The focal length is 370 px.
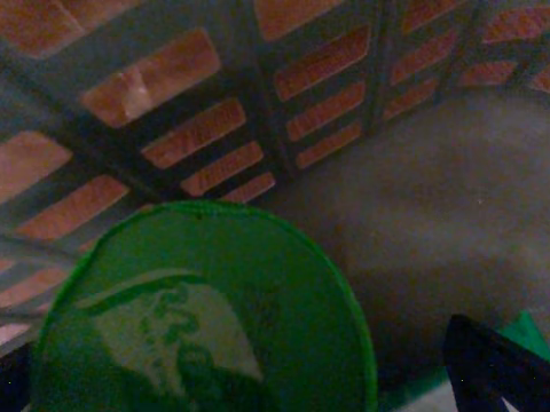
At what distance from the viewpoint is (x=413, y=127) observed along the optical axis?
0.455ft

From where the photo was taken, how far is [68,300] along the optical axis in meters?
0.076

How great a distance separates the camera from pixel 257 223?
0.254 feet

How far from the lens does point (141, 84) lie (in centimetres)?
7.1

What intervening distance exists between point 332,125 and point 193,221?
0.208 ft

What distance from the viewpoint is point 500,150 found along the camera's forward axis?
0.453 ft

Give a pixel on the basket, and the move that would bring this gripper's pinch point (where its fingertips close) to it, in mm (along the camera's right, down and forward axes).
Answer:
(244, 103), offset (-5, -59, -4)

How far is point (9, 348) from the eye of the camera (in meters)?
0.141

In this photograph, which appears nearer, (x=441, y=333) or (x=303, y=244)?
(x=303, y=244)

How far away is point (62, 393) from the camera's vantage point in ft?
0.229

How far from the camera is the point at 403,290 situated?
13.5 centimetres

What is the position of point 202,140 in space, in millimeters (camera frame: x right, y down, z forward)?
(-19, -17, 96)

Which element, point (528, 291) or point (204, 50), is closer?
point (204, 50)

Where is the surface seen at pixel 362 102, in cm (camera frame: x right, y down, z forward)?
(2.8, -3.3, 11.8)

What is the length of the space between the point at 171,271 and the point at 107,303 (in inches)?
0.56

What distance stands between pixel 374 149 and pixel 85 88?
0.102 meters

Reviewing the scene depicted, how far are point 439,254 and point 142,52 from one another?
11.9cm

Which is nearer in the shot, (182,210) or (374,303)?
(182,210)
